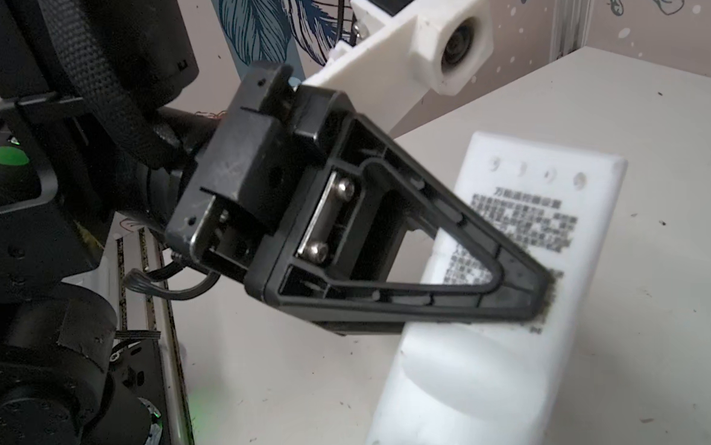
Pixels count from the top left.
**Question:** Depth to the spot at pixel x=486, y=196, please. I need it in cm. Just the number.
**Answer:** 13.3

**Question:** What's the depth of the spot at pixel x=302, y=412 in this frame? I need it in cm. Just the number.
**Answer:** 31.1

**Question:** What's the depth to the spot at pixel x=21, y=214? I need it in cm. Just the number.
**Answer:** 15.9

**Question:** Say which is nearer to the lens: the spot at pixel x=635, y=354 or the spot at pixel x=499, y=159.
**Answer:** spot at pixel x=499, y=159

